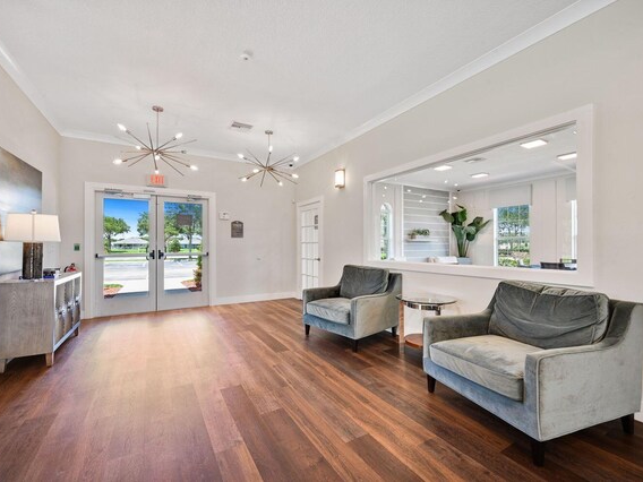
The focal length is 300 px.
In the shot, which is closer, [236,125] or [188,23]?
[188,23]

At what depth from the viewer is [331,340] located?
12.1 ft

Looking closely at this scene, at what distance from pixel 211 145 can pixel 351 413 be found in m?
4.74

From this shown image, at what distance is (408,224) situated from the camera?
555 cm

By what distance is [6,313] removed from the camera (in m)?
2.59

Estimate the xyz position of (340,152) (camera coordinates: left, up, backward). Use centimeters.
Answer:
(-30, 149, -496)

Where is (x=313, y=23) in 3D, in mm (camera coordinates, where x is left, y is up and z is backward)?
(74, 1757, -2378)

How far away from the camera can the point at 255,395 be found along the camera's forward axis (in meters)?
2.32

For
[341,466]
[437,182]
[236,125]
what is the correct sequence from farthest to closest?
[437,182], [236,125], [341,466]

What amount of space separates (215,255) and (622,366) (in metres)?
5.34

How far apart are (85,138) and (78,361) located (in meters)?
3.55

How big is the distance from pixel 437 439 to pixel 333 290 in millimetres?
2435

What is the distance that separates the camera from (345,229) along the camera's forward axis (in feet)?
15.8

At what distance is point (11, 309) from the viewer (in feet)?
8.58

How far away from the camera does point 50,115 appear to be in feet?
12.6

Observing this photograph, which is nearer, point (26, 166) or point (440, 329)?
point (440, 329)

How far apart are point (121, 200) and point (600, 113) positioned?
5.99 meters

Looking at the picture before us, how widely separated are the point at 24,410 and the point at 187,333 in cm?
187

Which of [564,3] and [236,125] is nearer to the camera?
[564,3]

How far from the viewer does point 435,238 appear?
6.17 metres

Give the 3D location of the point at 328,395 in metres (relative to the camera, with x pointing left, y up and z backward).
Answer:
(-0.05, -1.22, -2.34)

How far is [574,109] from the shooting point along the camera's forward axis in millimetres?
2328

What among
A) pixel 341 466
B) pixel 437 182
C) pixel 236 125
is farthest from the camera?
pixel 437 182
